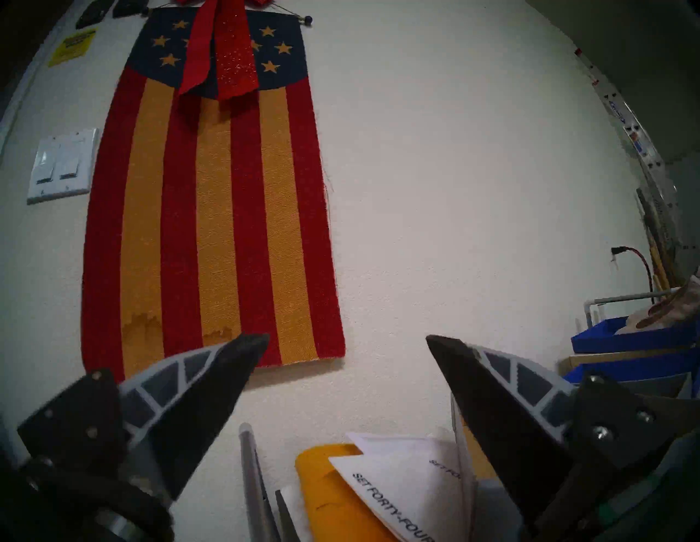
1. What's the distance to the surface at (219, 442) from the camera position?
About 314 mm.
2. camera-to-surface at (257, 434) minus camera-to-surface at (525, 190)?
About -344 mm.
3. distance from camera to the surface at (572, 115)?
About 1007 mm.
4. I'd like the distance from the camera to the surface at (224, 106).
About 397 mm.
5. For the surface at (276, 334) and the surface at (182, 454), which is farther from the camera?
The surface at (276, 334).
